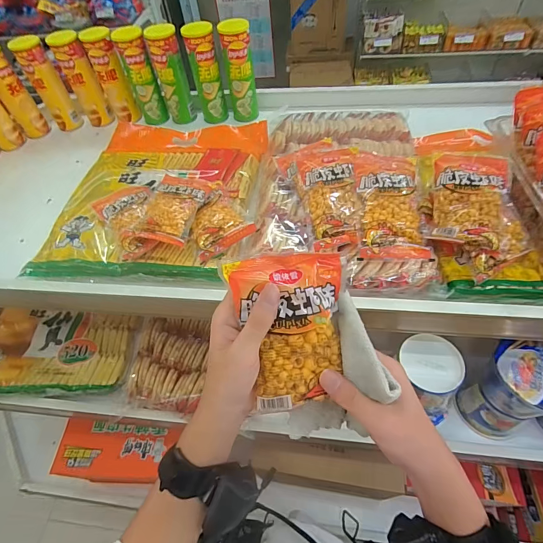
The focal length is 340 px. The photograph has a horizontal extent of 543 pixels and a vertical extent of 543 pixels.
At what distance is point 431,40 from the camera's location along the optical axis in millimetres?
2123

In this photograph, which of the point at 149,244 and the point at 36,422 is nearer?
the point at 149,244

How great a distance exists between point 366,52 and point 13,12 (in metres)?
2.12

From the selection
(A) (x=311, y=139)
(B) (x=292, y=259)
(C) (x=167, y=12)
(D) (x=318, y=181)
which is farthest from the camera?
(C) (x=167, y=12)

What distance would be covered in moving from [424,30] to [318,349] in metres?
2.54

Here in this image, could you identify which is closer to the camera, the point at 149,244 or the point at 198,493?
the point at 198,493

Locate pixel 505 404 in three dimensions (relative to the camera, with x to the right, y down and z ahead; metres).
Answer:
(0.423, 0.241, 0.614)

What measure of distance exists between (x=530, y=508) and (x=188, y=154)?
43.61 inches

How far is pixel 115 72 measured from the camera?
2.739 ft

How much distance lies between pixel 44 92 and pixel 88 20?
150.2 cm

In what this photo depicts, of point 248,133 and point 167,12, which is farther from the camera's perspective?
point 167,12

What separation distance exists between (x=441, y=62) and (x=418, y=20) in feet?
0.99

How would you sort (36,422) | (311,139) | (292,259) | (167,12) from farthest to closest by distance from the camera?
(167,12), (36,422), (311,139), (292,259)

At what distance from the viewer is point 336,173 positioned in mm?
541

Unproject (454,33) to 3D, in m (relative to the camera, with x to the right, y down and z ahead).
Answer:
(1.127, -1.463, 2.085)

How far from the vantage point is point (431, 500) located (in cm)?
31.1

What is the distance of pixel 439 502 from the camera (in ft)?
1.01

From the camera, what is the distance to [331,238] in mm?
527

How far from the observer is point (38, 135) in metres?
0.93

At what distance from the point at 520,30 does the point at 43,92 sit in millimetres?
2650

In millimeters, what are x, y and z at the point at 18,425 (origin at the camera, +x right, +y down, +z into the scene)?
(-829, 506, 1113)

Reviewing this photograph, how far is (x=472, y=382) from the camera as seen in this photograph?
0.67 metres

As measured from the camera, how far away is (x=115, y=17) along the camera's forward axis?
1891 mm
